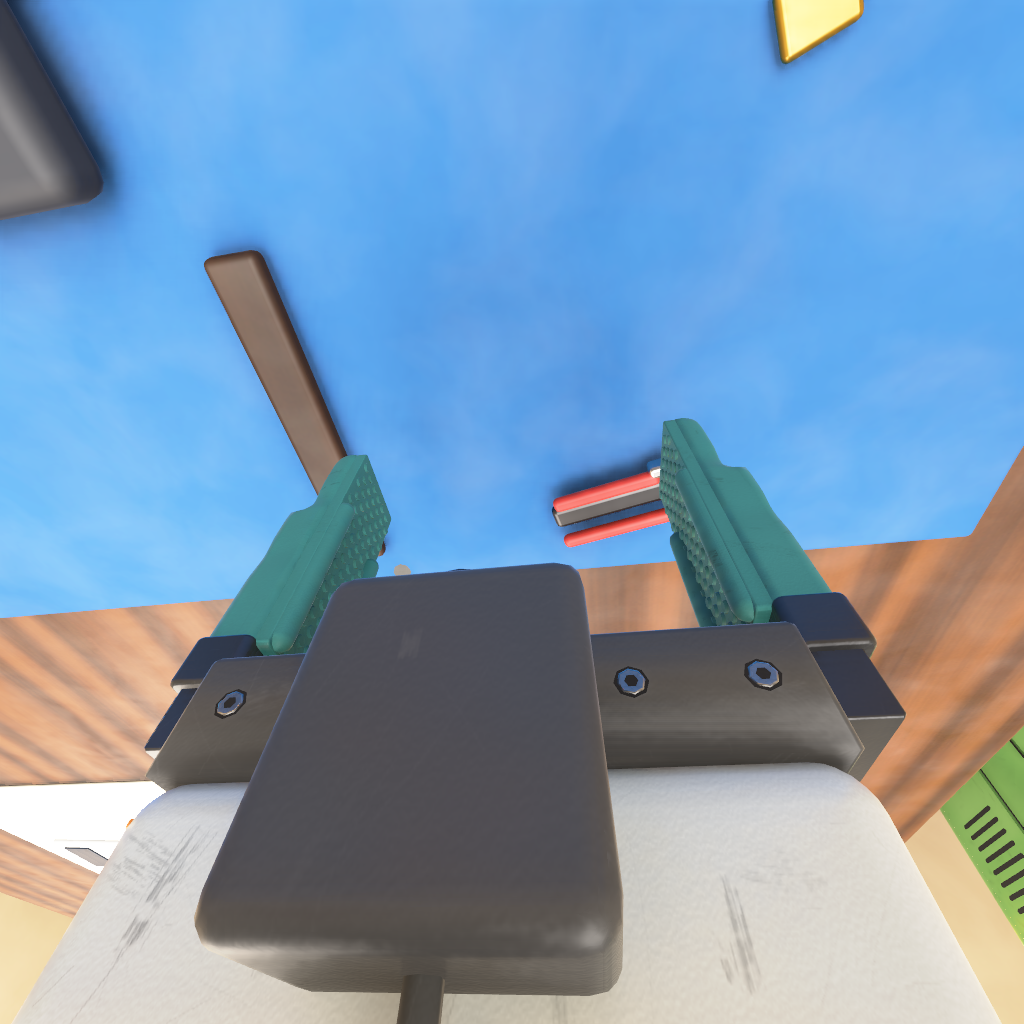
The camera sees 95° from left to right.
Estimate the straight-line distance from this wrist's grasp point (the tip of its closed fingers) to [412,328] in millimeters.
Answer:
70

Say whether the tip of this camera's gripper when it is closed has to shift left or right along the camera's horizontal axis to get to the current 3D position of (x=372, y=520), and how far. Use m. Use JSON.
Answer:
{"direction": "left", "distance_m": 0.047}

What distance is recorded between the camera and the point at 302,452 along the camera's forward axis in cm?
20.2

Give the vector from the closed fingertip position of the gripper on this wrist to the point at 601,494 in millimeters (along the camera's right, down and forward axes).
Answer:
(38, 5, 49)

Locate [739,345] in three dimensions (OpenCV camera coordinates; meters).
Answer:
(0.085, -0.063, 0.176)

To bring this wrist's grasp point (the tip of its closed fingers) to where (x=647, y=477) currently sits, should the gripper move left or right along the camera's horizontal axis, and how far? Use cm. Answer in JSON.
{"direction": "right", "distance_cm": 5.7}

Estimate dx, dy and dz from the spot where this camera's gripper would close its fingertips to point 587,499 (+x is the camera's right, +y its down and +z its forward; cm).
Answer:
(3.2, 0.7, 5.1)

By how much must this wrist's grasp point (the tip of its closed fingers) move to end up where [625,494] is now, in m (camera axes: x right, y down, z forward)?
(0.050, 0.005, 0.054)

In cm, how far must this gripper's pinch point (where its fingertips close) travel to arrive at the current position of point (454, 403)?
5.5

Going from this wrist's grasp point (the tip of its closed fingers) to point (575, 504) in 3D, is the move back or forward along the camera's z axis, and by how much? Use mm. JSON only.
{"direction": "forward", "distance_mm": 53}

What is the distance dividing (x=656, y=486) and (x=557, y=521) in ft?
0.156

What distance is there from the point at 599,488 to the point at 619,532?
0.085 ft

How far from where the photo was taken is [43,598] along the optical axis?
0.279 m

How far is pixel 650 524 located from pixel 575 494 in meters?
0.038

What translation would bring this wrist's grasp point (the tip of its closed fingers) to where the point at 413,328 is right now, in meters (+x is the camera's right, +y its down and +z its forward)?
(-0.038, -0.056, 0.018)

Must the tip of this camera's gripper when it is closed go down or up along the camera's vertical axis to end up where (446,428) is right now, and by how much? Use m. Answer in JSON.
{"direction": "up", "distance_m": 0.023}

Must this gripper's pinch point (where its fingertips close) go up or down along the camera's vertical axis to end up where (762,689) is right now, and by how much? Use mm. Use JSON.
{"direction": "down", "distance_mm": 37}

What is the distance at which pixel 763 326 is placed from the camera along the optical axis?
6.76 inches

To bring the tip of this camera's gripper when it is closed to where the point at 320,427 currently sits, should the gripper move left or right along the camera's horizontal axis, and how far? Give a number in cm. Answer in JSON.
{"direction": "left", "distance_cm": 8.0}

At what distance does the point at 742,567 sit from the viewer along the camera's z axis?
93 mm
